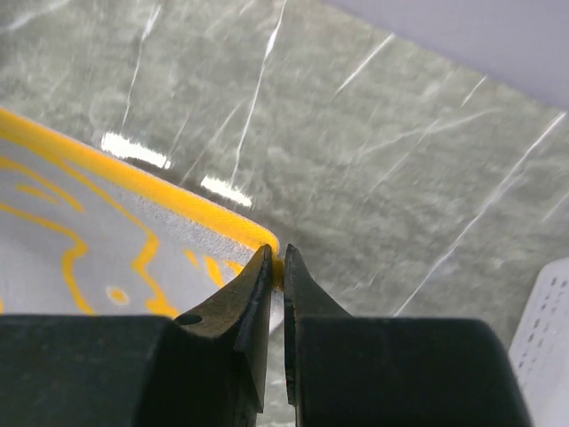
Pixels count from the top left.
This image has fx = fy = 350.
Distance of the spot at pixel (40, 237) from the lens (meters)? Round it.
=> 0.27 m.
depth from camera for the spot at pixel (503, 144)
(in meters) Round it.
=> 0.27 m.
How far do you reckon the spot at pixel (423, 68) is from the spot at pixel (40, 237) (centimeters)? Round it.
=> 33 cm.
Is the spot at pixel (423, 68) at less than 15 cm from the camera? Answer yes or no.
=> No.
